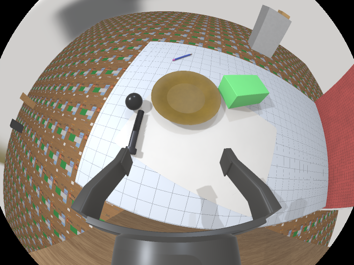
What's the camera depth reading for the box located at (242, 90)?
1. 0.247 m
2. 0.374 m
1.
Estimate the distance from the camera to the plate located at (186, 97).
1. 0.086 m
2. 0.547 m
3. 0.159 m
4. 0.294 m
4.
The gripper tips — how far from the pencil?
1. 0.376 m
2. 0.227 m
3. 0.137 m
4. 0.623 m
1.
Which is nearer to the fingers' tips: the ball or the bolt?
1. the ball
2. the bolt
2.
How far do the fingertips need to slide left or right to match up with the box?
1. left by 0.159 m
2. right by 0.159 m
2.
